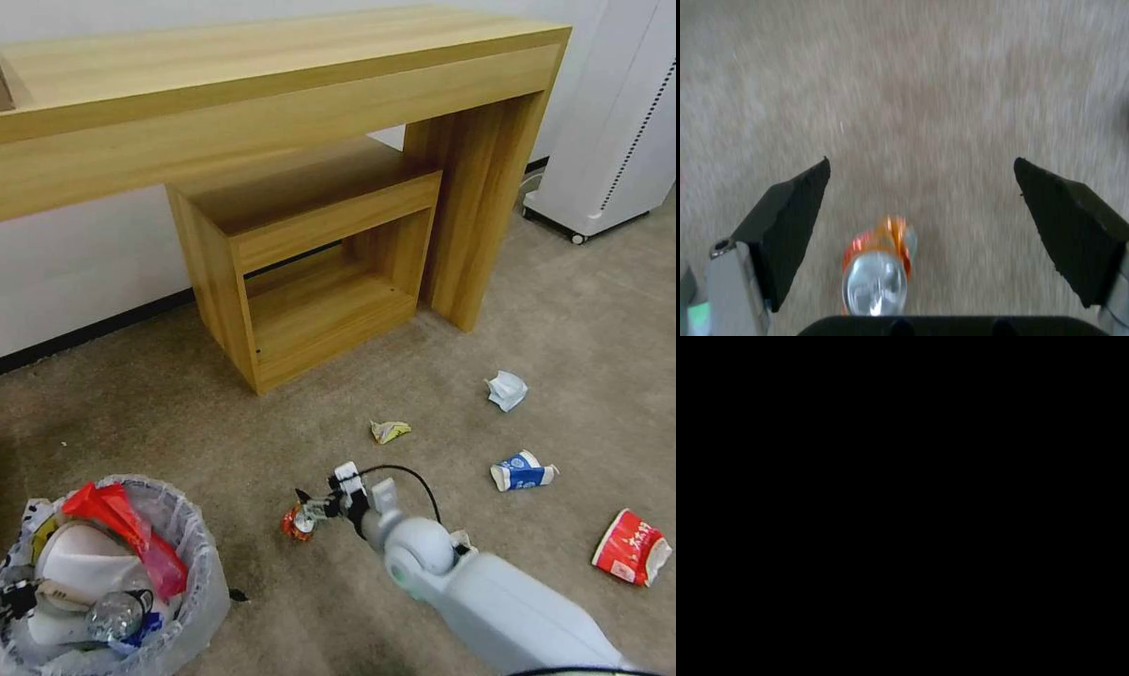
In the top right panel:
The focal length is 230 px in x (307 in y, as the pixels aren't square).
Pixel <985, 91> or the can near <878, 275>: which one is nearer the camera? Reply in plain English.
That's the can near <878, 275>.
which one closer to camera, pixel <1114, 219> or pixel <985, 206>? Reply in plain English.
It looks like pixel <1114, 219> is nearer.
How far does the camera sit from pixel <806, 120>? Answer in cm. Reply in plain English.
Around 31.5 centimeters.
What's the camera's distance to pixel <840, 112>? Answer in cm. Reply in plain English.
30.7 centimeters from the camera.
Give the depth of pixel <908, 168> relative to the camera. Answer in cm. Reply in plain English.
The depth is 26.1 centimeters.
